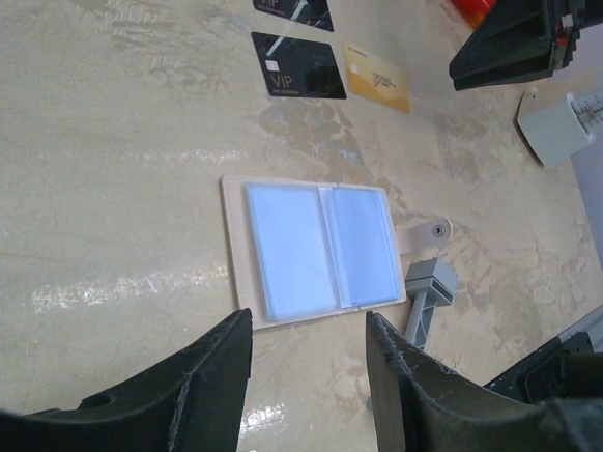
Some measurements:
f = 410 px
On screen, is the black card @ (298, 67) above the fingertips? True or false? True.
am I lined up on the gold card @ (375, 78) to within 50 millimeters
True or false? false
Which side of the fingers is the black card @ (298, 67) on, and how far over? Best guess: 16 millimeters left.
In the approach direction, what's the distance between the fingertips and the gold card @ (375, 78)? The gold card @ (375, 78): 310 millimeters.
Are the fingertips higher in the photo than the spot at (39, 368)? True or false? True.
